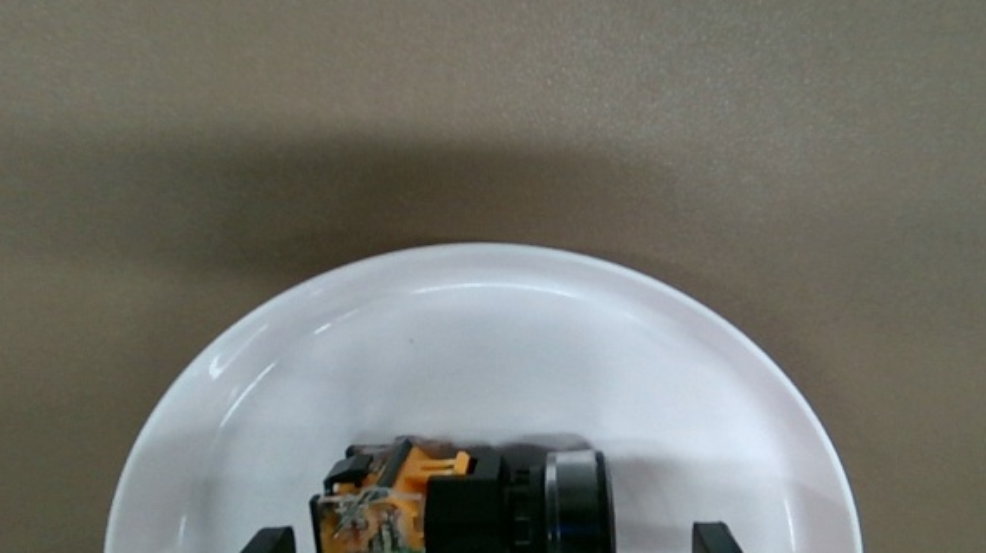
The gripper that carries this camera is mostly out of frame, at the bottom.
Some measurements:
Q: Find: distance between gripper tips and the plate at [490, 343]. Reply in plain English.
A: The gap between the jaw tips and the plate at [490, 343] is about 4.8 cm.
